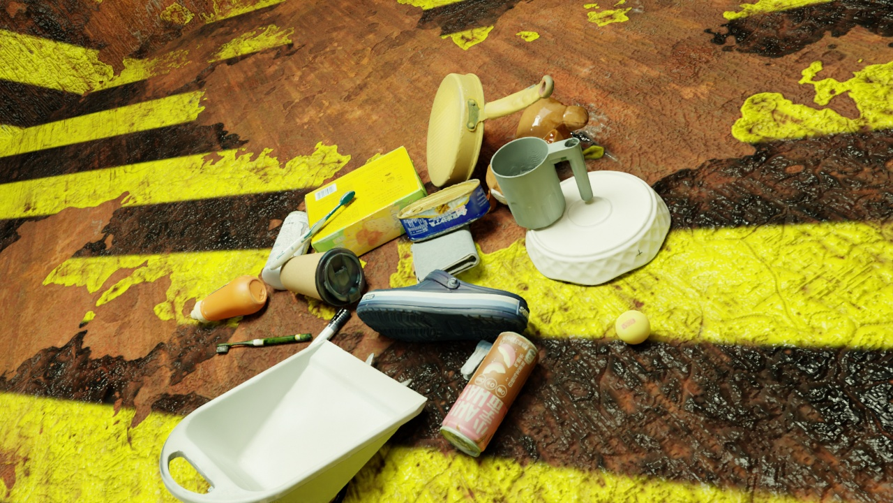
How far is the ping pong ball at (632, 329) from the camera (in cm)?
76.4
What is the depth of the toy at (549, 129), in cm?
101.7
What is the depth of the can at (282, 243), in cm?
114.0
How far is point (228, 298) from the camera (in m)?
1.074
